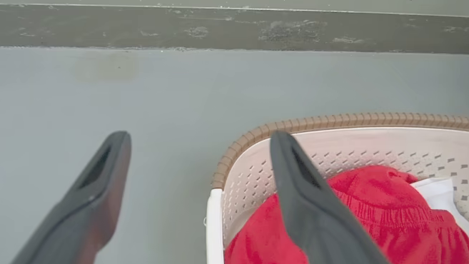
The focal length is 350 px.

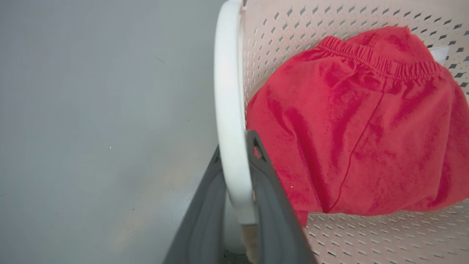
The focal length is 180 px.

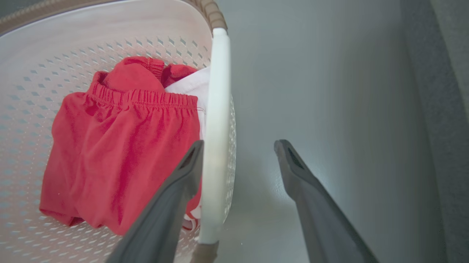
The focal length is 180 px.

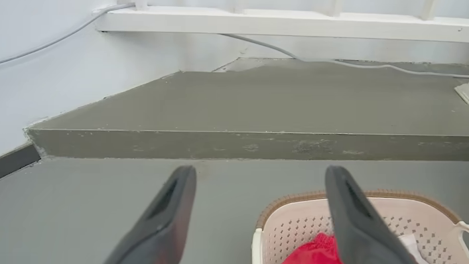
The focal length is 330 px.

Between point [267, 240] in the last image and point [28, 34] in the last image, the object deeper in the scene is point [28, 34] in the last image.
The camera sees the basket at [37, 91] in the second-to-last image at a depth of 8.5 inches.
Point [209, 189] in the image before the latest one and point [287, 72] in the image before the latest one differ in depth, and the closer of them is point [209, 189] in the image before the latest one.
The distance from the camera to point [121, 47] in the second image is 14.8 inches.
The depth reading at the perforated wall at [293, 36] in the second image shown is 6.4 inches.
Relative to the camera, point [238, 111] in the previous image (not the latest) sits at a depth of 9.8 inches.
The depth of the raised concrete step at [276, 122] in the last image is 27.5 inches.
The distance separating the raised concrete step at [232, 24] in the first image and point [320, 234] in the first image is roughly 17.4 inches.
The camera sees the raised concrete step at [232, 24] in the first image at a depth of 19.0 inches.
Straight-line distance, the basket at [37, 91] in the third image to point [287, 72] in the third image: 13.0 inches.
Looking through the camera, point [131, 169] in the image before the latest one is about 6.5 inches away.
